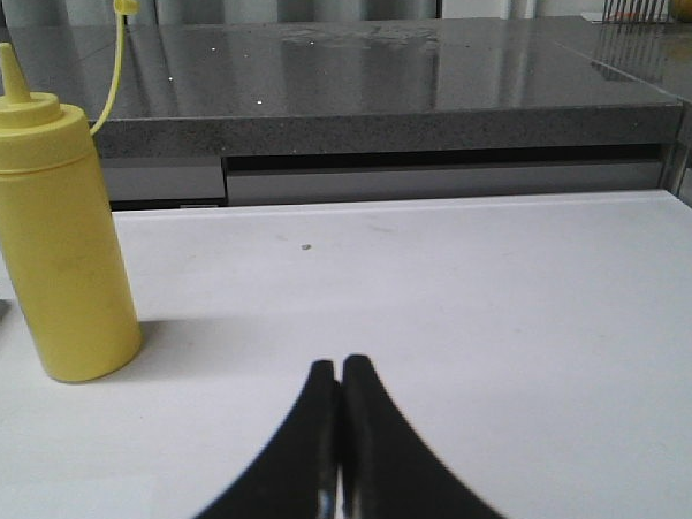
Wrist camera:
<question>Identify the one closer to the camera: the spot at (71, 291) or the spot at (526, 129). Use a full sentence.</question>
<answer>Of the spot at (71, 291) and the spot at (526, 129), nearest the camera position is the spot at (71, 291).</answer>
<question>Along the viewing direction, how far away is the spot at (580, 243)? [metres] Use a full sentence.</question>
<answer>The estimated depth of the spot at (580, 243) from the camera is 0.510 meters.</answer>
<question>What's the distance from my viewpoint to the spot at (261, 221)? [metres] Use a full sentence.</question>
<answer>The distance between the lens and the spot at (261, 221) is 0.559 meters.</answer>
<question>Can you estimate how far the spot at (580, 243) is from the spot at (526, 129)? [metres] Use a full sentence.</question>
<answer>The spot at (580, 243) lies at a distance from the spot at (526, 129) of about 0.123 meters.</answer>
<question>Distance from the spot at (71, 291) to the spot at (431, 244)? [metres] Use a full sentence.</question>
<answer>Taking depth into account, the spot at (431, 244) and the spot at (71, 291) are 0.301 meters apart.</answer>
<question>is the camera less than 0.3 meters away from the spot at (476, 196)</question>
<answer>No</answer>
